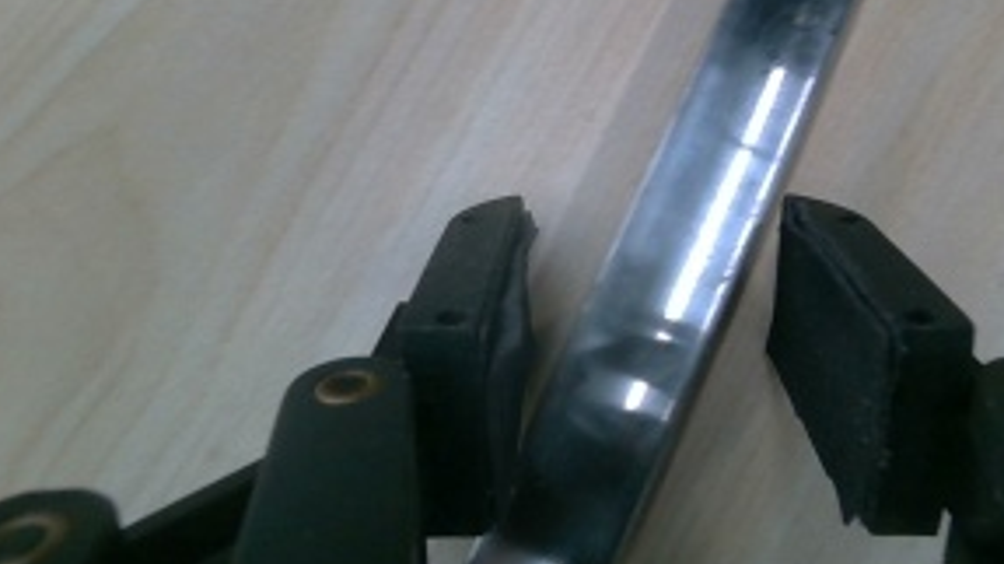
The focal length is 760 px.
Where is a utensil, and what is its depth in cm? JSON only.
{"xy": [715, 211], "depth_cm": 9.6}
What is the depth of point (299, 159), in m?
0.120
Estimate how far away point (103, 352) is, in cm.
11.4
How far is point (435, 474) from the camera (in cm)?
7.6
